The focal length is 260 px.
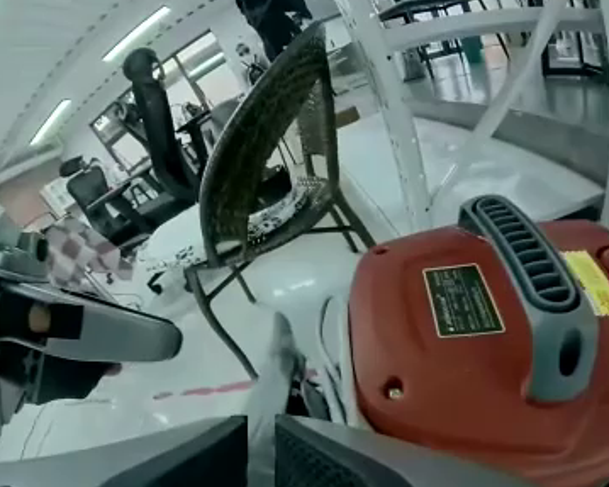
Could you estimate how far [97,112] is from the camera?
368.9 centimetres

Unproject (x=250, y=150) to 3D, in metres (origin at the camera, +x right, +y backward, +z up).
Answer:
(-0.067, -0.324, 0.122)

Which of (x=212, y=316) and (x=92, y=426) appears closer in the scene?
(x=212, y=316)

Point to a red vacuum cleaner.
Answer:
[504,347]

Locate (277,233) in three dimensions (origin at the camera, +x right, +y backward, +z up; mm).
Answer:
(-47, -450, 18)

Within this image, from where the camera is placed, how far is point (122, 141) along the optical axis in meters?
4.135

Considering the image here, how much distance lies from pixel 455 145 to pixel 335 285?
2.486 ft

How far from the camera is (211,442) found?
66 mm

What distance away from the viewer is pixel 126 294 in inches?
50.85

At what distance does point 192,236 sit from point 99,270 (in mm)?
674

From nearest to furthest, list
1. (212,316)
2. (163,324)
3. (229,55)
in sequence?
1. (163,324)
2. (212,316)
3. (229,55)

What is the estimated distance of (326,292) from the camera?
82.5 centimetres

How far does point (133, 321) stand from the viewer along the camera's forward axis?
123 millimetres

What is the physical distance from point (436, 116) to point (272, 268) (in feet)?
3.906

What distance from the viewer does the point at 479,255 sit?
0.176 meters

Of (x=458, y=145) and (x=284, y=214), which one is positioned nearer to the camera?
(x=284, y=214)

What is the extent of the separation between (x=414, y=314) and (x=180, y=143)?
4.341 ft

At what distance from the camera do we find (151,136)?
3.216ft
